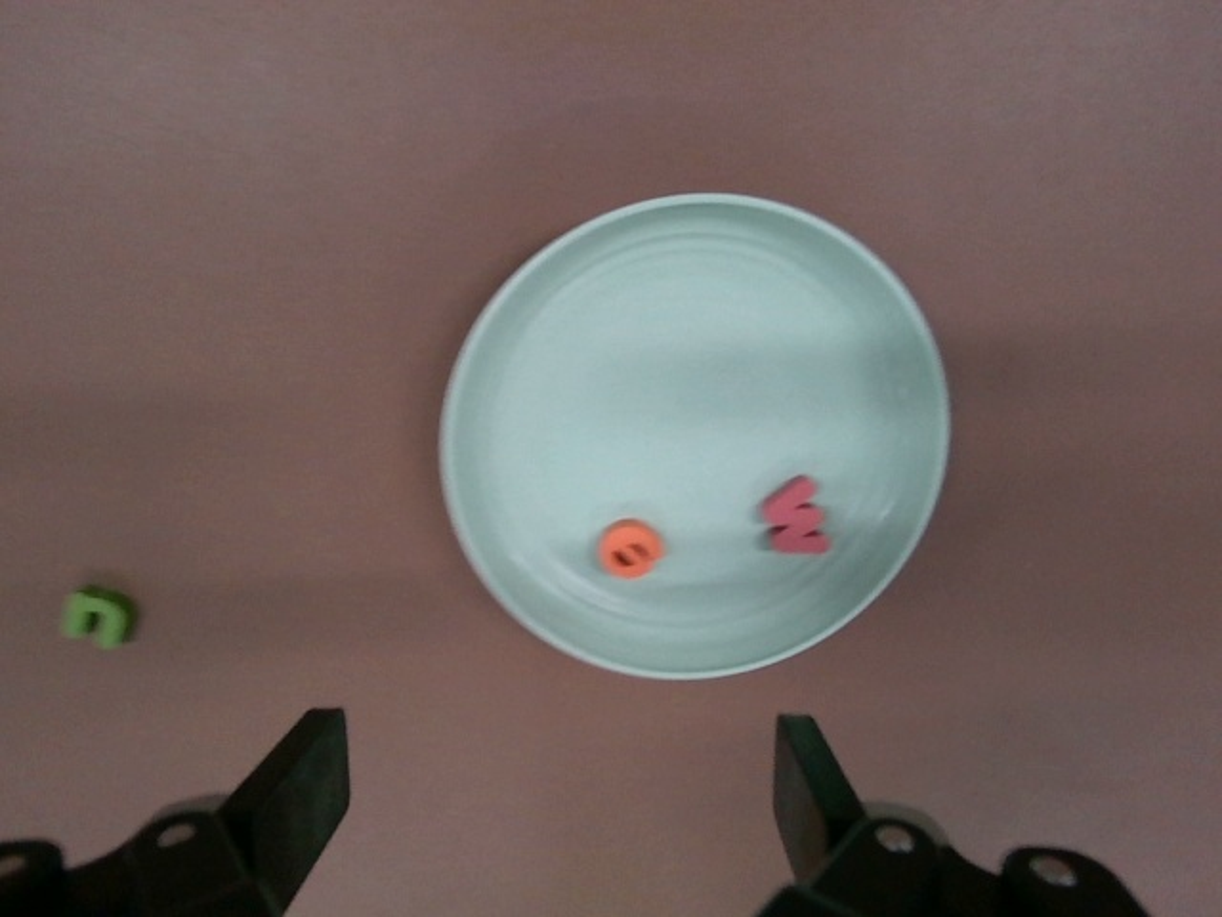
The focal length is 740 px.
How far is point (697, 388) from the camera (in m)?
0.303
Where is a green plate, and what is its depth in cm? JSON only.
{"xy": [667, 344], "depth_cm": 29.6}
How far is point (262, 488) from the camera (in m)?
0.310
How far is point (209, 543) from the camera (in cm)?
31.6
